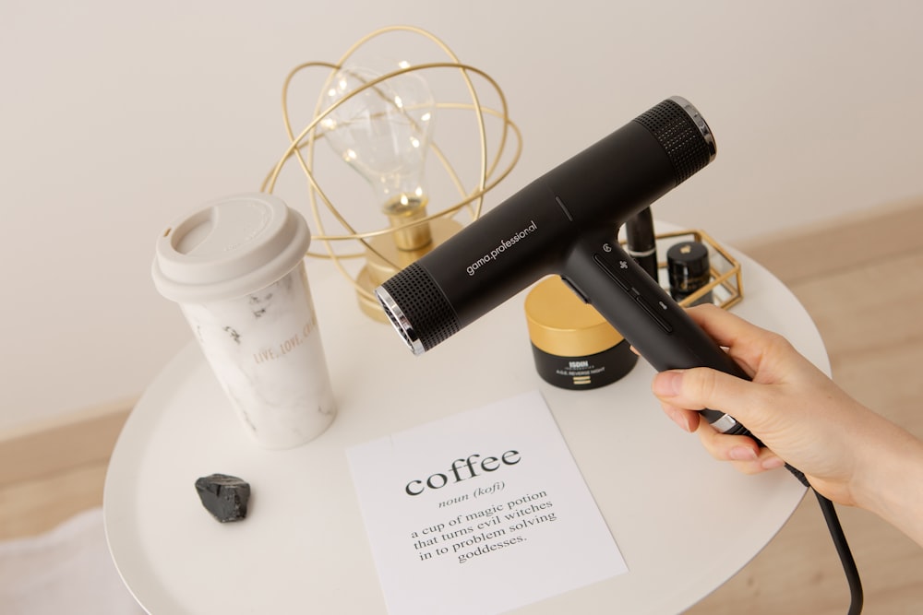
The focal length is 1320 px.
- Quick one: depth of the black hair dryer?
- Roughly 78.4 cm.
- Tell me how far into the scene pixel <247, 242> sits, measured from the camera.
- Roughly 76.0 cm.
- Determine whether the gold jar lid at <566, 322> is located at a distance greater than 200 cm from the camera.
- No.
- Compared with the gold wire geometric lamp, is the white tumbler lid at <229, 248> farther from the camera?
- No.
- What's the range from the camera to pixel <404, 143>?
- Roughly 88.8 cm.
